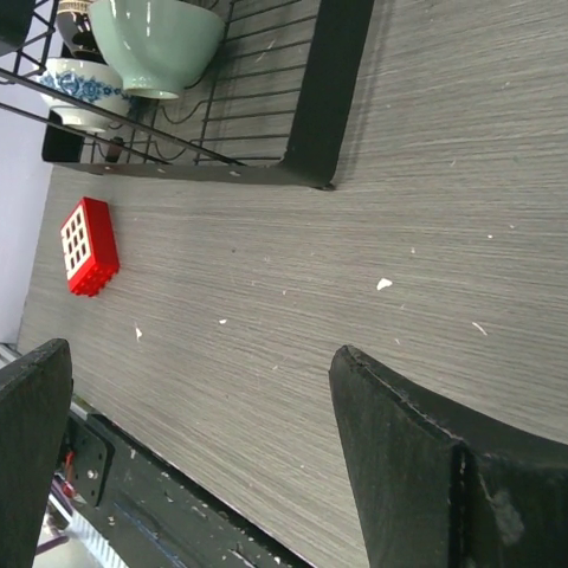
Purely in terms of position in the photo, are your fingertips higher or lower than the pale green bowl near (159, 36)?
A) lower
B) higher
A
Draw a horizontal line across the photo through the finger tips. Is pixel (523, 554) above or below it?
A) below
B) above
A
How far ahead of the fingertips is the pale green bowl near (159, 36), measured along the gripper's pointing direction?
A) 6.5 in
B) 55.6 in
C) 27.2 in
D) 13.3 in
D
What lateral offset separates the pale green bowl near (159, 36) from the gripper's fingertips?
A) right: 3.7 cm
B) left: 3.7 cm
B
